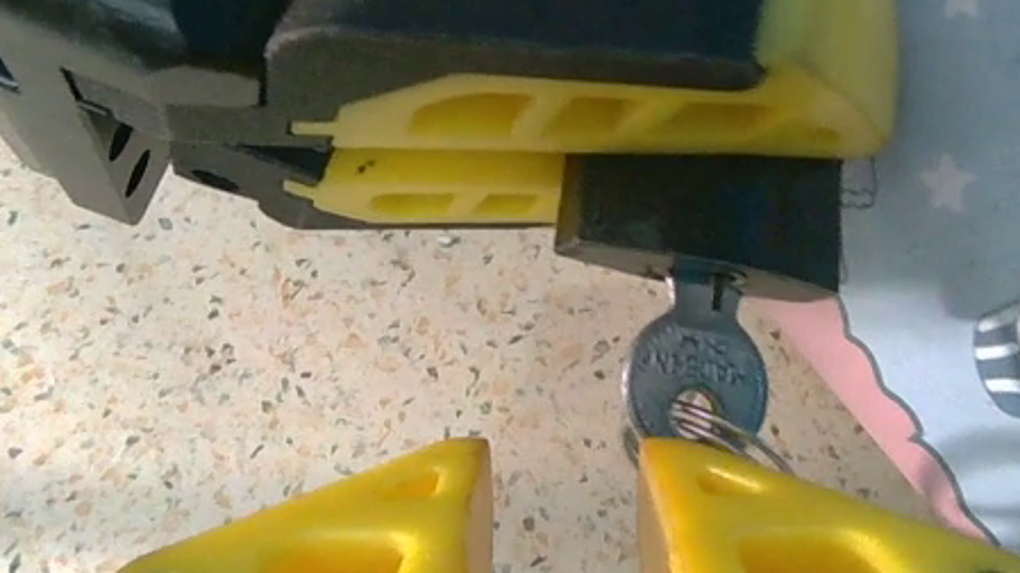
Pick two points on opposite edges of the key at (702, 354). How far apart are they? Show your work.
Physical span ≈ 1.4 cm
Edges: (630, 354), (762, 354)
Span in pixels = 762 − 630 = 132 px
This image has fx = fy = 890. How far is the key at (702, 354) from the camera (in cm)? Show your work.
Distance from the camera = focal length × physical span / span in pixels = 890 × 1.4 / 132 = 9.4 cm
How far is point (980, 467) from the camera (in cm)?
10.6
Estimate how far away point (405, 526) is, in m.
0.07
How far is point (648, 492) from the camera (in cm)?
8.2
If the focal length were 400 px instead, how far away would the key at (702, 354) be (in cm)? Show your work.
Distance from the camera = focal length × physical span / span in pixels = 400 × 1.4 / 132 = 4.2 cm
